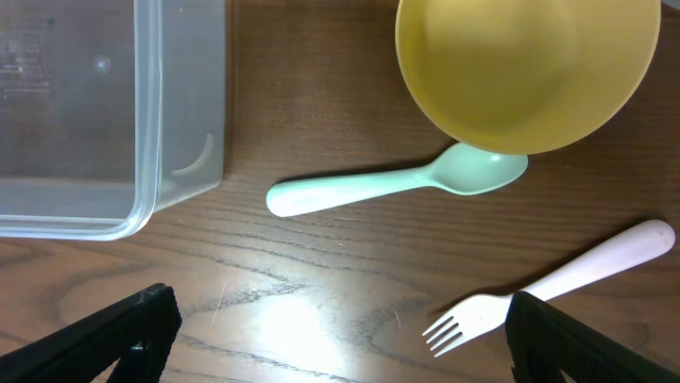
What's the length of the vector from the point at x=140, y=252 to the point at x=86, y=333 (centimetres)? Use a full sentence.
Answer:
The point at x=86, y=333 lies at a distance from the point at x=140, y=252 of about 20.2 cm.
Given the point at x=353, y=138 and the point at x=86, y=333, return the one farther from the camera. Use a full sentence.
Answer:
Given the point at x=353, y=138 and the point at x=86, y=333, the farther one from the lens is the point at x=353, y=138.
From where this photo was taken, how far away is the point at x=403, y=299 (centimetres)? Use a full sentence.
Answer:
From where the picture was taken, the point at x=403, y=299 is about 22.9 cm away.
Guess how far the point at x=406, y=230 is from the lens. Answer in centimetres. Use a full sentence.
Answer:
The depth at the point at x=406, y=230 is 22.4 cm.
